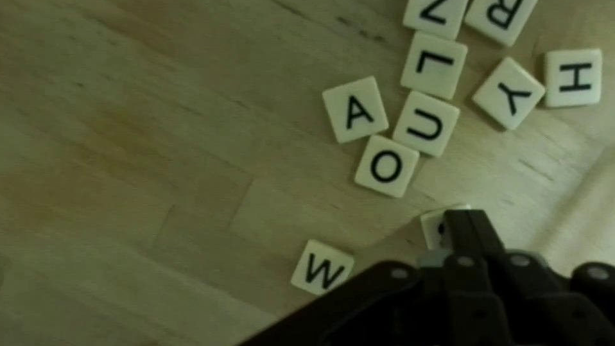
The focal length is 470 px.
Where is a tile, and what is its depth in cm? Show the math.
Location: (509, 95)
Edges: (491, 116), (527, 72)
Size in pixels = sqrt((527 - 491)**2 + (116 - 72)**2) = 57 px
Actual size ~ 1.9 cm
Distance from the camera = focal length * actual size / size in pixels = 470 * 1.9 / 57 = 15.7 cm
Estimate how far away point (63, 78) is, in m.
0.16
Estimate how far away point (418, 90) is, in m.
0.16
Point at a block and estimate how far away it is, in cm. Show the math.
Location: (352, 100)
Edges: (347, 84), (364, 136)
Size in pixels = sqrt((364 - 347)**2 + (136 - 84)**2) = 55 px
Actual size ~ 1.9 cm
Distance from the camera = focal length * actual size / size in pixels = 470 * 1.9 / 55 = 16.2 cm
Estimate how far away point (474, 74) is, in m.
0.16
